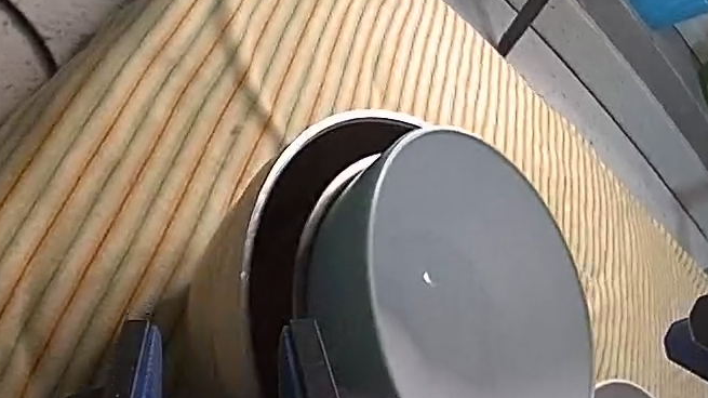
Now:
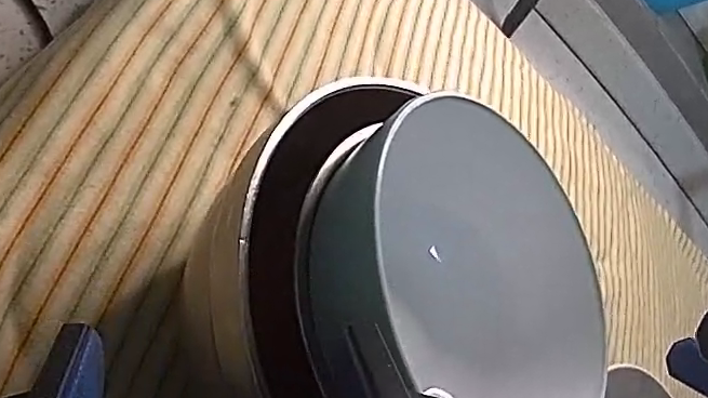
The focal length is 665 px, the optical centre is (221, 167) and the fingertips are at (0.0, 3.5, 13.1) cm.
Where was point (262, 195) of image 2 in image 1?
[262, 225]
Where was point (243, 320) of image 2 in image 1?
[245, 345]
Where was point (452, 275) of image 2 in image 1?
[443, 298]
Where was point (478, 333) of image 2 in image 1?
[468, 354]
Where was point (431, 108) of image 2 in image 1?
[425, 142]
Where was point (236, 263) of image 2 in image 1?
[237, 290]
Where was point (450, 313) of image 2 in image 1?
[442, 335]
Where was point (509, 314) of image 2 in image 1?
[498, 334]
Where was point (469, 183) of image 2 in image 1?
[462, 211]
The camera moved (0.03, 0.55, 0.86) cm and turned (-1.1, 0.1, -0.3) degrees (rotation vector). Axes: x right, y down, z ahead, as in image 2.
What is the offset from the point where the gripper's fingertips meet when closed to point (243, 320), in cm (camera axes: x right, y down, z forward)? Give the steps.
Match in image 1: (245, 345)
Lens distortion: too large to triangulate
Depth by eye ≈ 14.2 cm
Right of the camera = (x - centre x) × depth / focal length = (243 - 221) × 14.2 / 665 = 0.5 cm
Down from the camera = (y - centre y) × depth / focal length = (320 - 167) × 14.2 / 665 = 3.3 cm
From the fingertips = (right, down, depth) - fingertips = (0.5, 3.3, 14.2) - (0.0, 3.5, 13.1) = (0.5, -0.2, 1.1) cm
If I closed now, would that point be between the fingertips? maybe
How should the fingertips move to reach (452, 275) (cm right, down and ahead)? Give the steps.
Match in image 1: (443, 298)
Lens distortion: too large to triangulate
Depth by eye ≈ 17.8 cm
Right of the camera ≈ 6.5 cm
Down from the camera ≈ 3.0 cm
From the fingertips = (right, down, depth) - fingertips = (6.5, 3.0, 17.8) - (0.0, 3.5, 13.1) = (6.5, -0.5, 4.7) cm
If I closed now, would that point be between the fingertips? no
